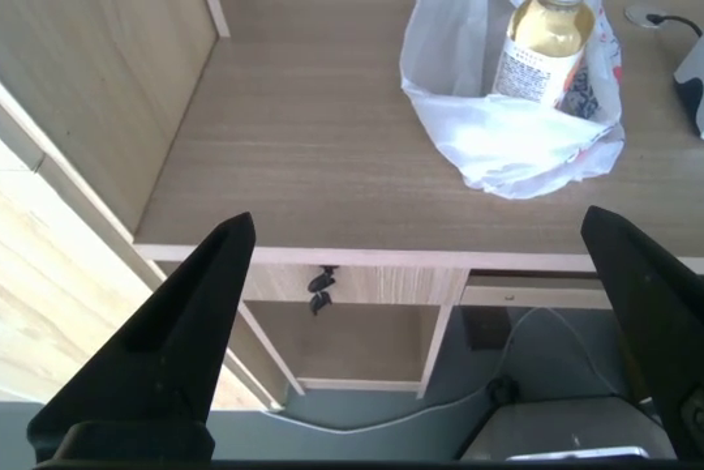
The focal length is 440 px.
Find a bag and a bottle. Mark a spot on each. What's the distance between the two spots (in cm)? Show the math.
Bag: at (520, 145), depth: about 38.9 cm
Bottle: at (552, 24), depth: about 33.9 cm
Gap across the image: about 8.5 cm
Depth gap = 38.9 - 33.9 = 5.0 cm
Distance = sqrt(gap across the image^2 + depth gap^2) = sqrt(8.5^2 + 5.0^2) = 9.9 cm
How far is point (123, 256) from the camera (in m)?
0.407
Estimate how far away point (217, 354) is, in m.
0.106
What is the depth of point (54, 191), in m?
0.322
